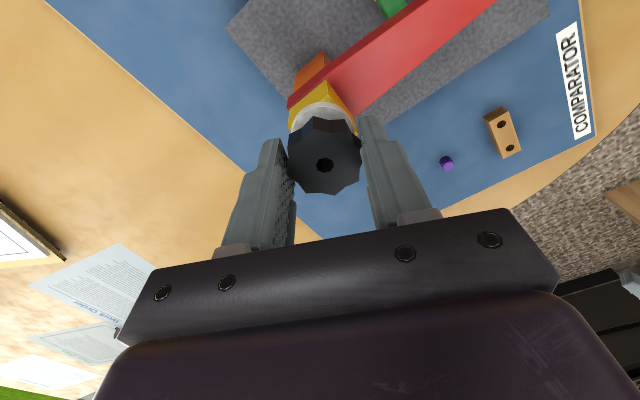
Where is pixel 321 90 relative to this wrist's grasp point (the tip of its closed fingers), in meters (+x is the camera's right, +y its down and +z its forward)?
(-0.001, -0.040, 0.017)

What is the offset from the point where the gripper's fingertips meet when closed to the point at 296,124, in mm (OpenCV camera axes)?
(-16, -16, 5)

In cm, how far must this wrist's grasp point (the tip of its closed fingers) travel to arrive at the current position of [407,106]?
16.4

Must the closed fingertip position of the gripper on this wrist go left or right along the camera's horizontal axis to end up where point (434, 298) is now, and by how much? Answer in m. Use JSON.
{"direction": "right", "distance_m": 0.020}

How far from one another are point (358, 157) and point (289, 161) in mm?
35

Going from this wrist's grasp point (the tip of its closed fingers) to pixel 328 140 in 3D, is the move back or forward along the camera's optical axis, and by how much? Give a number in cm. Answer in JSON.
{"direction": "back", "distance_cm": 2.1}

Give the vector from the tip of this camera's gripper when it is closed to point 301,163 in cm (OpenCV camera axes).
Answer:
(-1.2, 0.9, -1.3)

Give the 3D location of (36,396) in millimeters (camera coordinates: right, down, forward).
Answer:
(-8542, 5921, 8213)

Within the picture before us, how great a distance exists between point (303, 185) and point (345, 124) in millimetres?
39

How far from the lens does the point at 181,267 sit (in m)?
0.075

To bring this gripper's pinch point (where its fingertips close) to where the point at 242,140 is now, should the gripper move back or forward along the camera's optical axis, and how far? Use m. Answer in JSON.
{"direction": "forward", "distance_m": 0.194}

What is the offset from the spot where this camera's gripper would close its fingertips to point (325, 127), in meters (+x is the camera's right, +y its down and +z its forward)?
(0.000, -0.007, -0.021)

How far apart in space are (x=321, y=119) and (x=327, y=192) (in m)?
0.039

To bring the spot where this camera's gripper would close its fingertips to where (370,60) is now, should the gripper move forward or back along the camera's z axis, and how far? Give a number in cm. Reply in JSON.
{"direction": "forward", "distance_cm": 2.1}

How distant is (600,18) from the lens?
274 mm

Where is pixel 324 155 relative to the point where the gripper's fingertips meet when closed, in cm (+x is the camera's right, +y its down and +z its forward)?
(0.0, 0.6, -1.6)

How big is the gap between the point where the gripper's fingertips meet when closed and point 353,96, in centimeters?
5.9

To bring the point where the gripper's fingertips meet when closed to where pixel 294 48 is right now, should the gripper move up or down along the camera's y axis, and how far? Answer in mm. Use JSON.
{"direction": "up", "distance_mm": 105}

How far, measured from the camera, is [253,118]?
0.327 m

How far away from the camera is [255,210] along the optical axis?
0.332 ft
